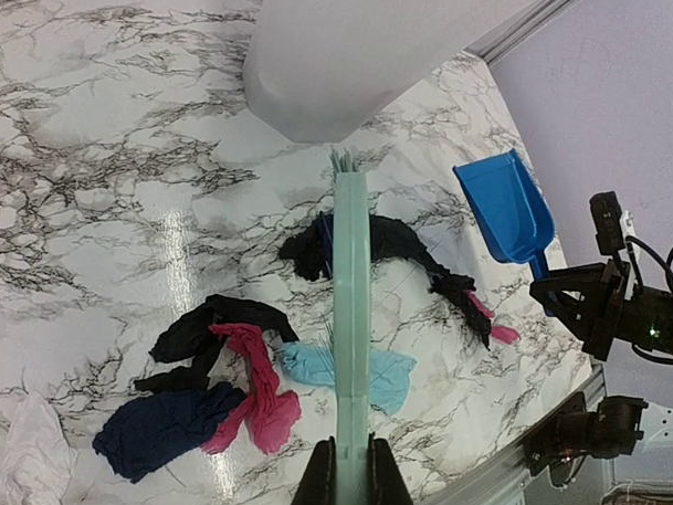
The spot at pixel x=602, y=159 has a depth from the camera of 57.2 cm.
The depth at the spot at pixel x=321, y=347 is 34.6 cm.
Seen from the camera, the spot at pixel x=64, y=287 lies at a depth of 25.8 cm.
The spot at pixel x=344, y=50 and the spot at pixel x=158, y=190 differ in depth, and the closer of them is the spot at pixel x=344, y=50.
The depth at the spot at pixel x=271, y=442 is 29.1 cm.
Along the camera's viewing axis, the spot at pixel x=116, y=274 is 28.3 cm out.
